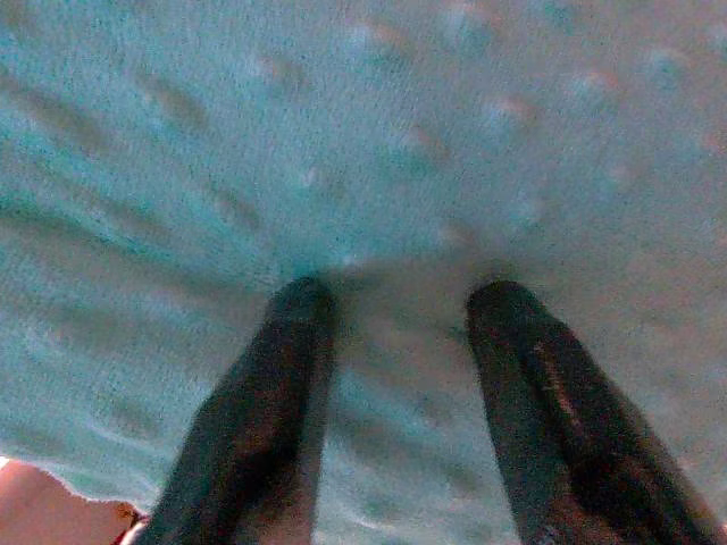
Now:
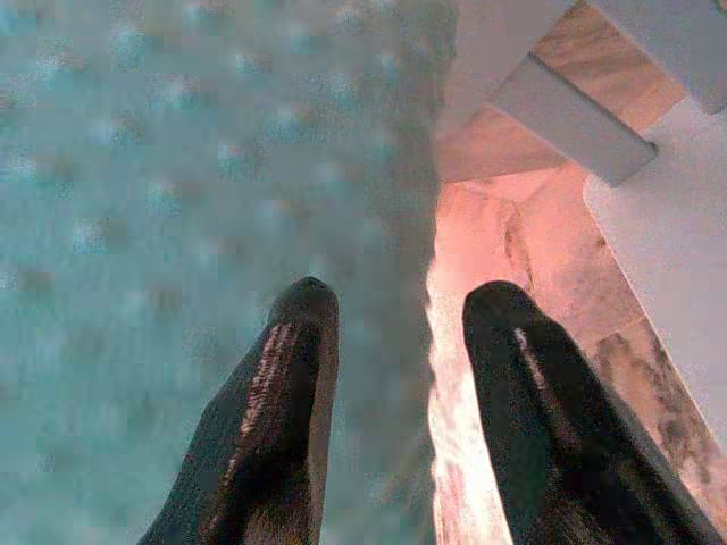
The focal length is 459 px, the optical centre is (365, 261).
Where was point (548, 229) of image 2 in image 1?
out of view
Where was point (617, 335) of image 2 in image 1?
out of view
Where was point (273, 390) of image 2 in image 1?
on the gripper
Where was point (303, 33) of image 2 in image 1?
out of view
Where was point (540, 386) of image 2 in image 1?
on the gripper
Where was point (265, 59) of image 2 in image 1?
out of view
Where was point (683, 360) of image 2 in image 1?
out of view
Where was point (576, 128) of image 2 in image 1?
out of view
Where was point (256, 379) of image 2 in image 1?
on the gripper
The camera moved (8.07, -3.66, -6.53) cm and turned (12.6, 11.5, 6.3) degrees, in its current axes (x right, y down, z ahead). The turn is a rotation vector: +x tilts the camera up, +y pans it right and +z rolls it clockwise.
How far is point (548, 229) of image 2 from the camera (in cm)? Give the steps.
In image 1: out of view, so can't triangulate
Depth ≈ 81.9 cm
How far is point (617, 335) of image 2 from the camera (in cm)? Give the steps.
In image 1: out of view, so can't triangulate
Depth ≈ 67.9 cm
